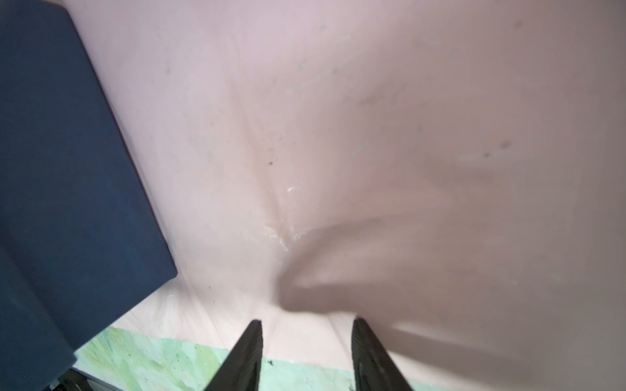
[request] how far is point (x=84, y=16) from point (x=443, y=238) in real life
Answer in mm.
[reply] Approximately 160 mm
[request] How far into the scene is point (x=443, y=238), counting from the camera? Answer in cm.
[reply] Approximately 7.0 cm
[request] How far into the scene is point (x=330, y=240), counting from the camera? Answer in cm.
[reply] Approximately 8.6 cm
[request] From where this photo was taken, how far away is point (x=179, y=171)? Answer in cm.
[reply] Approximately 10.1 cm
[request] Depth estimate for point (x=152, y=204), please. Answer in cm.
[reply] Approximately 11.7 cm
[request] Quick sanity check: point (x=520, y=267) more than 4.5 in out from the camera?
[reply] Nope
